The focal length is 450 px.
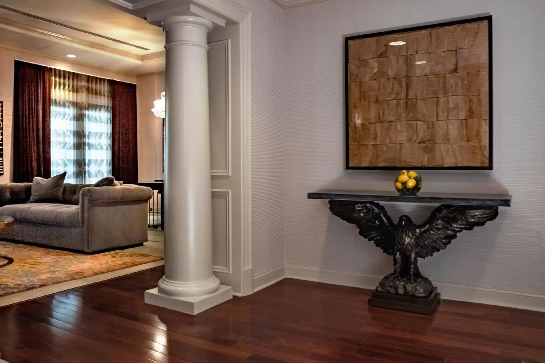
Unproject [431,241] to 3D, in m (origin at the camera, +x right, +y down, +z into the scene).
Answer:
(1.15, 0.43, 3.21)

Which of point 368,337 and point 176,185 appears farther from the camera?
point 176,185

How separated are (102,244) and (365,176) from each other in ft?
10.6

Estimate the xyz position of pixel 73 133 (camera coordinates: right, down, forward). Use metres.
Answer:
(-3.50, -0.84, 7.84)

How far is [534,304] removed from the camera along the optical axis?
3.21 meters

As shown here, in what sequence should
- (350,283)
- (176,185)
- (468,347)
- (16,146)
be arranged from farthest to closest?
1. (16,146)
2. (350,283)
3. (176,185)
4. (468,347)

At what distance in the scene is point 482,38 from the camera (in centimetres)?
331

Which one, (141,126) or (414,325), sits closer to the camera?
(414,325)

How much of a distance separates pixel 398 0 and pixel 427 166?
54.6 inches

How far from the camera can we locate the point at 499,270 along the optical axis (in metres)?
3.32

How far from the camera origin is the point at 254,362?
230cm

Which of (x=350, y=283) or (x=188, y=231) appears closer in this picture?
(x=188, y=231)

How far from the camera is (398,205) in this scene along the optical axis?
12.0ft

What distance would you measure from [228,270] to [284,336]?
3.53 feet

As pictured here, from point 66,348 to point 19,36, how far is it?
5453mm

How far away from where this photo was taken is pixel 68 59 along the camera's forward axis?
7.60m

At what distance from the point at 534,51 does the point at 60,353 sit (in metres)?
3.62

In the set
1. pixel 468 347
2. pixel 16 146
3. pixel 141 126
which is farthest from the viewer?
pixel 141 126

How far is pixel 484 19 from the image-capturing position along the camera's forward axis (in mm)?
3309

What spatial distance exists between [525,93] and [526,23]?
0.50 meters

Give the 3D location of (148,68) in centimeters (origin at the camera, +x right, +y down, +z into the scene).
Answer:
(-229, -210, 827)

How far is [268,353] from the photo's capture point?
241 cm

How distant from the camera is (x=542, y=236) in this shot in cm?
318
